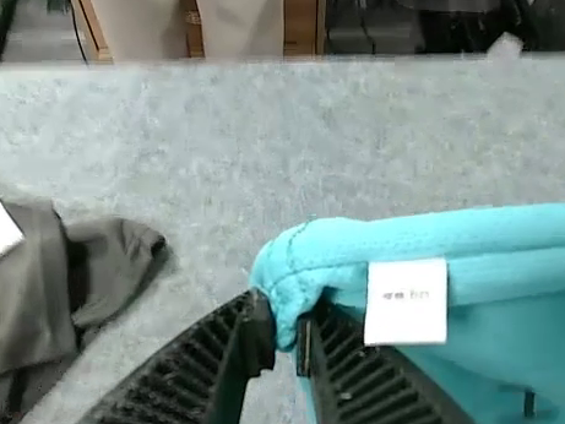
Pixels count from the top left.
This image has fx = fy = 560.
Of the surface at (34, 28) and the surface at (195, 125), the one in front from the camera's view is the surface at (195, 125).
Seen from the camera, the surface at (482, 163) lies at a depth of 40.5 cm.
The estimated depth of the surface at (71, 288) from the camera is 36.3 cm.
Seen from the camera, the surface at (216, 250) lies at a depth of 38.8 cm.
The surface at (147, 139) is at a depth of 45.4 cm.
